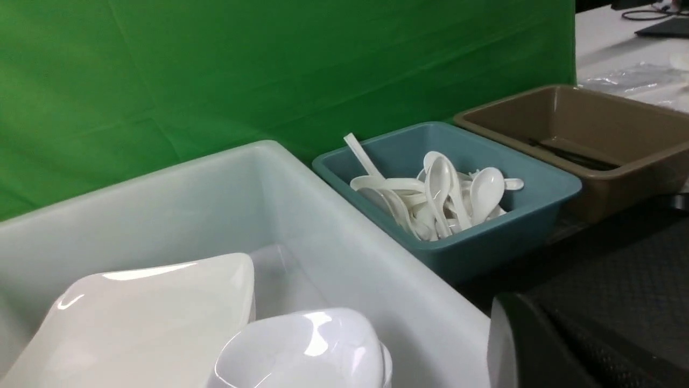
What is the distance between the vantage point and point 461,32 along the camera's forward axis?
0.75 m

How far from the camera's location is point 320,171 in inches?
26.83

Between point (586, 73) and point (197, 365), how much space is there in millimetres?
1082

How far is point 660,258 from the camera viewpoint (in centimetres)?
54.1

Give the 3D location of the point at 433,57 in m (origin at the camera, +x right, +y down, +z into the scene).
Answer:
(0.133, -0.218, 0.746)

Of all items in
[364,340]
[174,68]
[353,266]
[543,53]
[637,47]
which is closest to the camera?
[364,340]

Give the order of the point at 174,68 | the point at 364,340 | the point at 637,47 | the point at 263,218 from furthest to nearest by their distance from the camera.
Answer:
the point at 637,47, the point at 263,218, the point at 174,68, the point at 364,340

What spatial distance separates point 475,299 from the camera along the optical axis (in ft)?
1.73

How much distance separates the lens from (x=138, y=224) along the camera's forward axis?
0.60m

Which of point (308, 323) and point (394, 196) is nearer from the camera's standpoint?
point (308, 323)

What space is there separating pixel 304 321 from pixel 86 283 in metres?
0.35

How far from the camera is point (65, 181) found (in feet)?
1.93

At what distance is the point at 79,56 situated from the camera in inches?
21.42

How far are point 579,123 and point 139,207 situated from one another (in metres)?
0.69

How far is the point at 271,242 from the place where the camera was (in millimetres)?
687

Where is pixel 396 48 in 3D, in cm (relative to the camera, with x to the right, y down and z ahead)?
(7.4, -22.2, 71.2)

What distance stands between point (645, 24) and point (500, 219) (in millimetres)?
1352

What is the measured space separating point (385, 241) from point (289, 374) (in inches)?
5.02

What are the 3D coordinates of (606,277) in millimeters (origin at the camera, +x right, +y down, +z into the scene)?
(281, 84, 528)

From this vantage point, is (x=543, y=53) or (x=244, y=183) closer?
(x=244, y=183)

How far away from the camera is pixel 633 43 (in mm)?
1315

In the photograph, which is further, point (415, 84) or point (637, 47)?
point (637, 47)

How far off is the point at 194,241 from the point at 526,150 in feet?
1.48
